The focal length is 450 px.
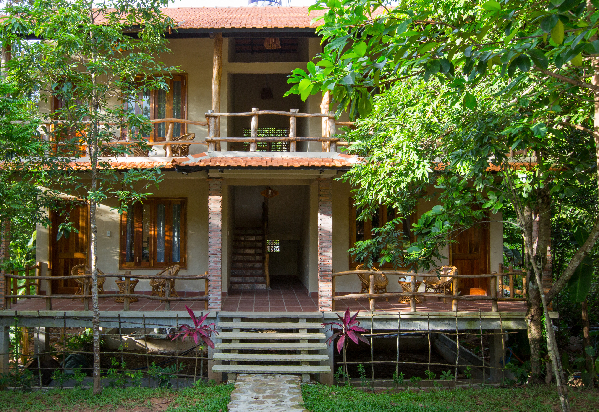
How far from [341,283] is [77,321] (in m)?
5.84

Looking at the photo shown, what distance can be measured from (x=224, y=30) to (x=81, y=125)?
147 inches

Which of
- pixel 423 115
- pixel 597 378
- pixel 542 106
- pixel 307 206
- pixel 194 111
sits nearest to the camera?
pixel 542 106

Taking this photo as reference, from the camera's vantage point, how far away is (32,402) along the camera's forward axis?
22.2 ft

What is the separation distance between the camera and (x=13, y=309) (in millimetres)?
8563

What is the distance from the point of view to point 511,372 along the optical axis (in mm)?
8406

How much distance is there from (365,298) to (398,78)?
256 inches

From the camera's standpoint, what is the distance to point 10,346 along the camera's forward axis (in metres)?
8.70

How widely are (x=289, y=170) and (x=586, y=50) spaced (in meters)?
6.26

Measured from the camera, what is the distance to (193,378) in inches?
320

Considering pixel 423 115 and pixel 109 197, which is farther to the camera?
pixel 109 197

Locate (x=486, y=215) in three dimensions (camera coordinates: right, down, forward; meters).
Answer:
(3.88, 0.19, 9.54)

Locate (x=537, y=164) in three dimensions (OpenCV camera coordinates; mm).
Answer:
(3313, -579, 6410)

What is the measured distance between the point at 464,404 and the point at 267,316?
3538 millimetres

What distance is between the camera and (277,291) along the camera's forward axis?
11216 millimetres

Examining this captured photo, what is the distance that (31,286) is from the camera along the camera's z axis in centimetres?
1121

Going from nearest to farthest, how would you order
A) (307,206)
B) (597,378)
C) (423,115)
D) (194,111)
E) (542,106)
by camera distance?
(542,106)
(423,115)
(597,378)
(194,111)
(307,206)

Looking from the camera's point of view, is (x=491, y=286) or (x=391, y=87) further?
(x=491, y=286)

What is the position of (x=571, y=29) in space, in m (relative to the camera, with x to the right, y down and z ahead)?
(1.76, -1.15, 3.00)

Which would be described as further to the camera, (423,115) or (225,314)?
(225,314)

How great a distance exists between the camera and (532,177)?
19.2ft

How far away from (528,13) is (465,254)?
7709 mm

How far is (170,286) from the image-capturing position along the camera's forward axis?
8722 mm
